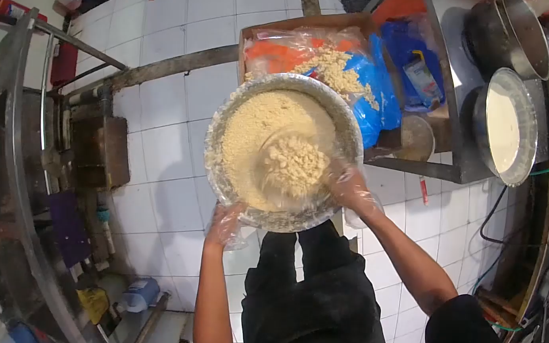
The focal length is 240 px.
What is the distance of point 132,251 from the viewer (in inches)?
52.23

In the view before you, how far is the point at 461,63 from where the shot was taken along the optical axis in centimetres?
41.8

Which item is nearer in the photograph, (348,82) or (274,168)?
(274,168)

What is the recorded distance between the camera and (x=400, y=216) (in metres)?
1.349

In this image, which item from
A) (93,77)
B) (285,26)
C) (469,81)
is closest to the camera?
(469,81)

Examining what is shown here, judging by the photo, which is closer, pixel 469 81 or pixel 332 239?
pixel 469 81

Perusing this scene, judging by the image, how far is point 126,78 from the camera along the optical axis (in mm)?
1288

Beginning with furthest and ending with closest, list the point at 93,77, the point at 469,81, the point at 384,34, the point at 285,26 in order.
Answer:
the point at 93,77, the point at 384,34, the point at 285,26, the point at 469,81

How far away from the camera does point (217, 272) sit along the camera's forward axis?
463 millimetres

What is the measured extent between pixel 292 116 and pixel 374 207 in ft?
0.925

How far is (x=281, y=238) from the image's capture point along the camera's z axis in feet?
3.580

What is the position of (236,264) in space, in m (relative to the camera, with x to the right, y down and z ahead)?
(-0.239, 0.563, 1.387)

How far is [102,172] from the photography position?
1089mm

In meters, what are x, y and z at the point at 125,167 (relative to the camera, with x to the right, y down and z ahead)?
(-0.895, -0.017, 1.256)

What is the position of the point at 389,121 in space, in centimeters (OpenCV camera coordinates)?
(34.0, -14.9, 65.4)

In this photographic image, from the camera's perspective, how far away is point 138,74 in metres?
1.284

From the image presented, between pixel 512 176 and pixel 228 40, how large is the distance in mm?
1389

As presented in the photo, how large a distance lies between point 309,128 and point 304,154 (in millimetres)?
110

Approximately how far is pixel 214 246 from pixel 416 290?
0.406 metres

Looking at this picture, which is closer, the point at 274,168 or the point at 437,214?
the point at 274,168

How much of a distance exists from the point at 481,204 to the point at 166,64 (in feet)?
8.125

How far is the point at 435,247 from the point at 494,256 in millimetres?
1018

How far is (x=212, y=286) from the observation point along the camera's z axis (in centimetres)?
44.1
